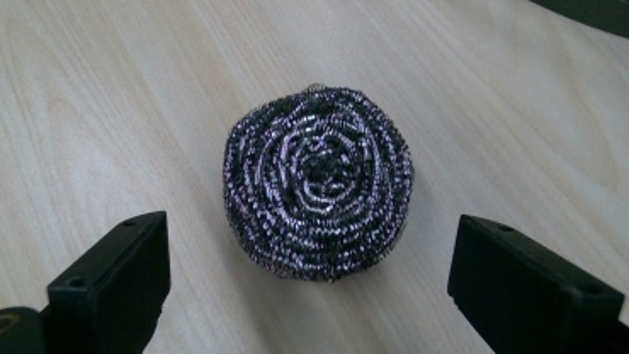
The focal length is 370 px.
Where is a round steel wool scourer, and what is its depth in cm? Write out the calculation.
Location: (320, 167)
Edges: (228, 219), (408, 151)
Span in pixels = √((408 − 228)² + (219 − 151)²) = 192 px
Actual span ≈ 5.6 cm
Depth = focal length × actual span ÷ span in pixels = 370 × 5.6 ÷ 192 = 10.8 cm
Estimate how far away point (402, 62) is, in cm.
14.6
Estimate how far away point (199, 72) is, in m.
0.151
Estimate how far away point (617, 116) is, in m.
0.138
